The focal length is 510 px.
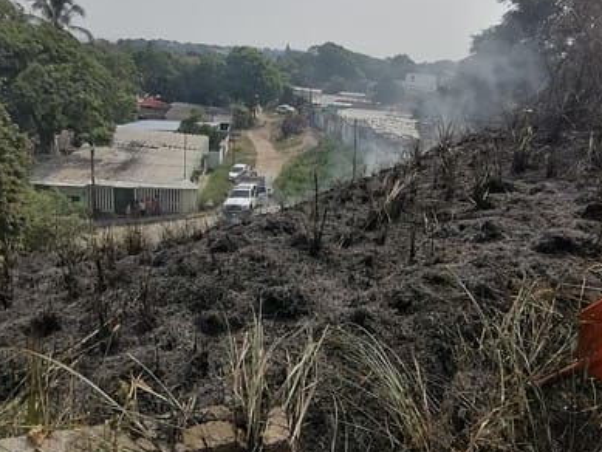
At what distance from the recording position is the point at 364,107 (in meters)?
46.6

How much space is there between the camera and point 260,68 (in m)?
58.0

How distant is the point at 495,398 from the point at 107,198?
22.5 metres

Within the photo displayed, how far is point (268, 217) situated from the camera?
160 inches

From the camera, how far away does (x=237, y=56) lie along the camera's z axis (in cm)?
5791

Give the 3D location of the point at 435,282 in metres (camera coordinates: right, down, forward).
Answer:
(0.62, 0.26, 2.33)

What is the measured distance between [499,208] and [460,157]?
1692 mm

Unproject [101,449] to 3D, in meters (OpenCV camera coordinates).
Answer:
(-0.44, 0.49, 1.17)

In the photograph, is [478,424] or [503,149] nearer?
[478,424]

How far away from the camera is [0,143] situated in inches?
510

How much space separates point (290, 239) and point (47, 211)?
12378 millimetres

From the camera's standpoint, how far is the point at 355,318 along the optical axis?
2.14 m

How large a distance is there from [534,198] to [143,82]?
202 feet

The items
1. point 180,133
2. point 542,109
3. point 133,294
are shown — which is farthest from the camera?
point 180,133

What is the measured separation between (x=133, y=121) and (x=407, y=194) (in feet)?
130

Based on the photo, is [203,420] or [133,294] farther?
[133,294]

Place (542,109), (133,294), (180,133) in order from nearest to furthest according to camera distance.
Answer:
(133,294), (542,109), (180,133)

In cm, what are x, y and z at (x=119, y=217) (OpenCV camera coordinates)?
(-775, -40, 2203)

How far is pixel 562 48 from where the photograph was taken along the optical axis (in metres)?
7.90

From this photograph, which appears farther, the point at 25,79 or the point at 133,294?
the point at 25,79

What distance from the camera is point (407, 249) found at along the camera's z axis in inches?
119

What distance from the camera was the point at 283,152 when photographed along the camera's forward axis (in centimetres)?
3717

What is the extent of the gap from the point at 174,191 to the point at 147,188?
3.59 feet
